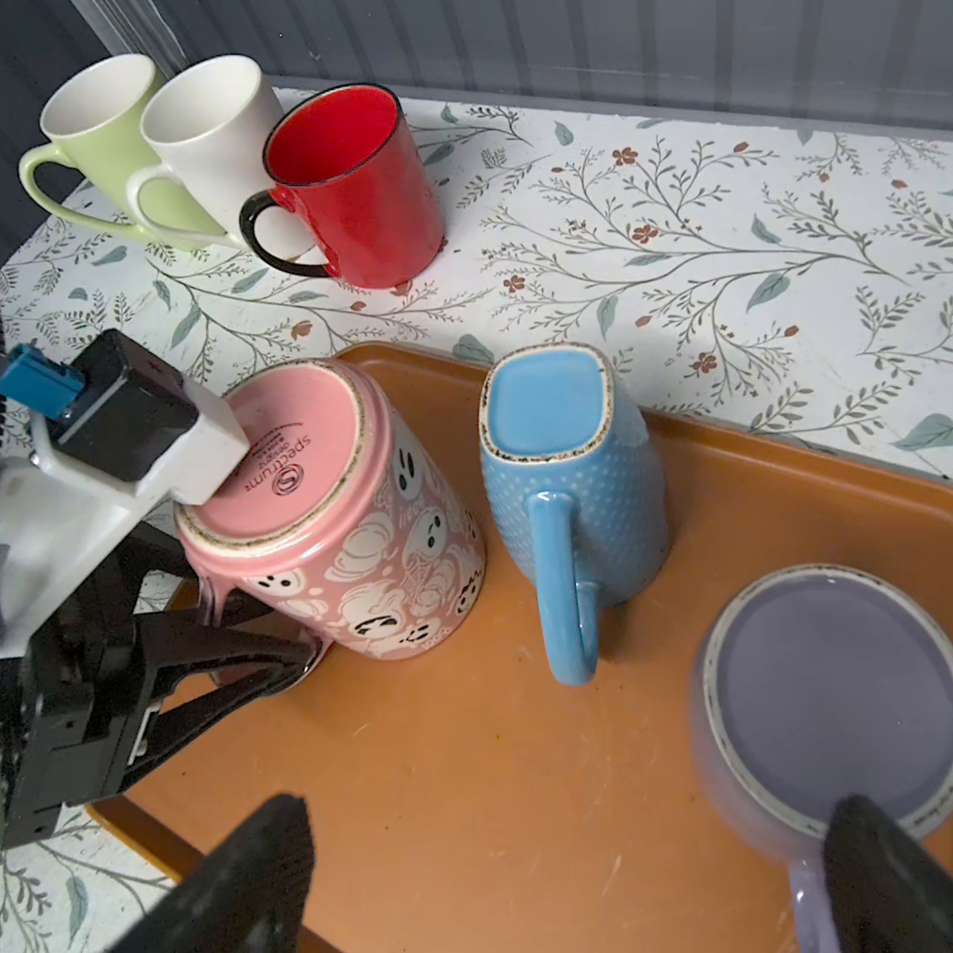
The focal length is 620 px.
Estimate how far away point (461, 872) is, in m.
0.254
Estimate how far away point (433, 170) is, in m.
0.476
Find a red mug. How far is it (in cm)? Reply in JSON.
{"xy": [376, 249], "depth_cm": 39.6}
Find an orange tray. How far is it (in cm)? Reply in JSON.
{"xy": [542, 893], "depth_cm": 24.6}
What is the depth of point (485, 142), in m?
0.481
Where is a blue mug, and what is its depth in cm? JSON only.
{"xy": [573, 468], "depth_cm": 21.4}
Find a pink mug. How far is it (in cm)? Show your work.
Location: (339, 529)
Edges: (310, 628), (368, 376)
Size in the image = √((368 - 310)² + (628 - 376)²) = 259 px
Actual size ≈ 9.4 cm
Distance from the camera = focal length × actual size / size in the image = 620 × 9.4 / 259 = 22.5 cm
